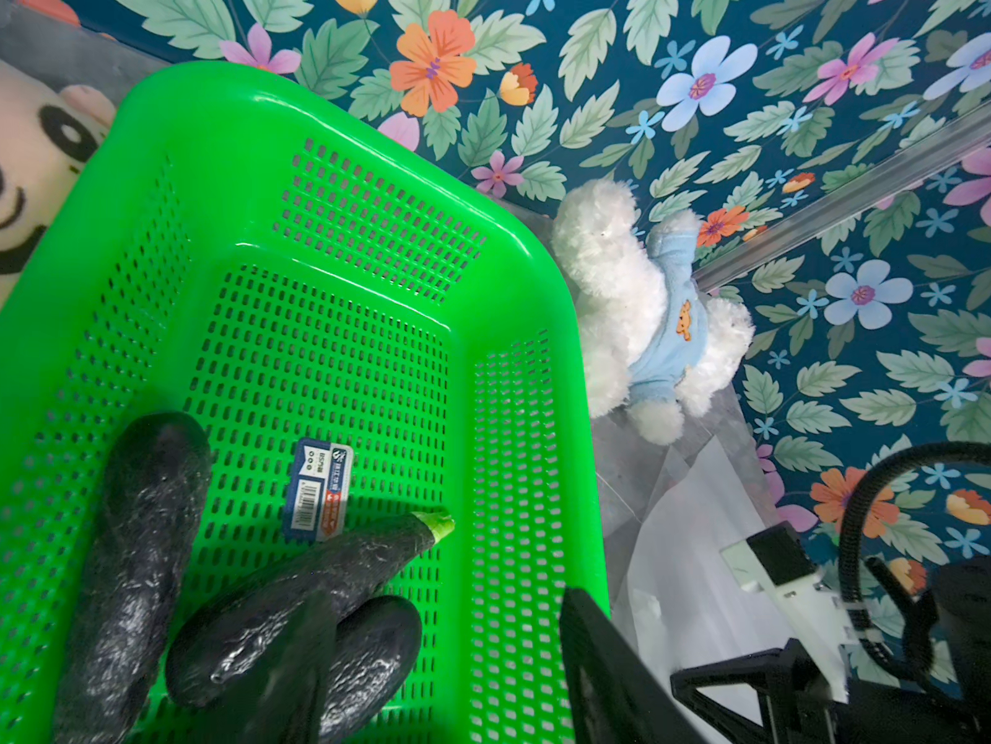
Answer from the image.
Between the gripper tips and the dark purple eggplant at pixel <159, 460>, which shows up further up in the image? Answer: the dark purple eggplant at pixel <159, 460>
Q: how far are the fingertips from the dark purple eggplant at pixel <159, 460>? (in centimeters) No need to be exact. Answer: roughly 15 centimetres
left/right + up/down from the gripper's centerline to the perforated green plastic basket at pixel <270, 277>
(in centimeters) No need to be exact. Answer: left: 12 centimetres and up: 2 centimetres
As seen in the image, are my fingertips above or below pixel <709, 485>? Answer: below
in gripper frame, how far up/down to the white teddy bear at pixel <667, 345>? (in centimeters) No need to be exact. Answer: down: 7 centimetres
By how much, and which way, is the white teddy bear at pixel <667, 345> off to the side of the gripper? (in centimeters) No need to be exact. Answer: right: 21 centimetres
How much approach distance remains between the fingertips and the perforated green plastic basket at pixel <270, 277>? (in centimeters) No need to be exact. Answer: roughly 22 centimetres
